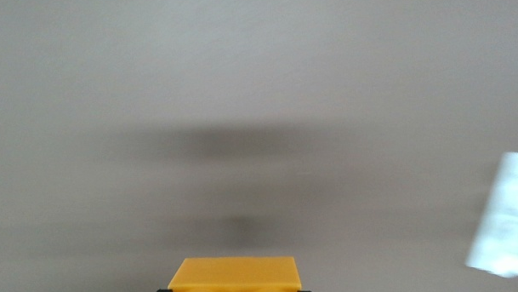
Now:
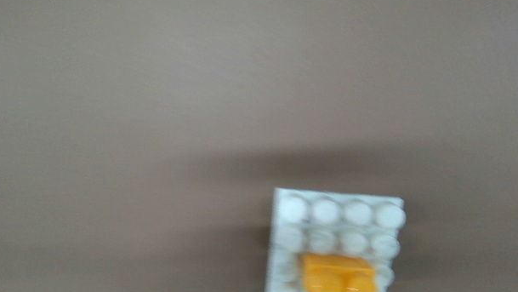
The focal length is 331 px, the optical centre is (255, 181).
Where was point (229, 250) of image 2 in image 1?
[444, 216]
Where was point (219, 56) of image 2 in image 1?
[491, 0]
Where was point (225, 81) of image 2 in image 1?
[490, 30]
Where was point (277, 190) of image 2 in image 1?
[509, 153]
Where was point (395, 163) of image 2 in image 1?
out of view
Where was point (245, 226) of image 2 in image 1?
[467, 191]
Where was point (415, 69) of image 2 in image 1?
out of view
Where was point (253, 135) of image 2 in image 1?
[502, 93]
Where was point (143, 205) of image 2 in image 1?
[369, 165]
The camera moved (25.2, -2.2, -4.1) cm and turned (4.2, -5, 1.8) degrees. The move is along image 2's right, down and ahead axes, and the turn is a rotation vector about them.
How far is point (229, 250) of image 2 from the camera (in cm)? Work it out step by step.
Match in image 1: (444, 216)
Lens distortion: small
Without the rotation = (444, 216) rotated by (-4.2, 5, -1.8) degrees = (488, 237)
Parallax in x = 488 - 229 = 259 px
Pixels from centre = 488 - 255 = 233 px
Depth = (focal length · move right - pixels from centre · move ahead) / parallax = (331 · 25.2 - 233 · (-4.1)) / 259 = (8341.2 - (-955.3)) / 259 = 9296.5 / 259 = 35.9 cm
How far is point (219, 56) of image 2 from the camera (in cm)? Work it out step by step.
Match in image 1: (491, 0)
Lens distortion: small
Without the rotation = (491, 0) rotated by (-4.2, 5, -1.8) degrees = (521, 12)
Parallax in x = 521 - 219 = 302 px
Pixels from centre = 521 - 255 = 266 px
Depth = (focal length · move right - pixels from centre · move ahead) / parallax = (331 · 25.2 - 266 · (-4.1)) / 302 = (8341.2 - (-1090.6)) / 302 = 9431.8 / 302 = 31.2 cm
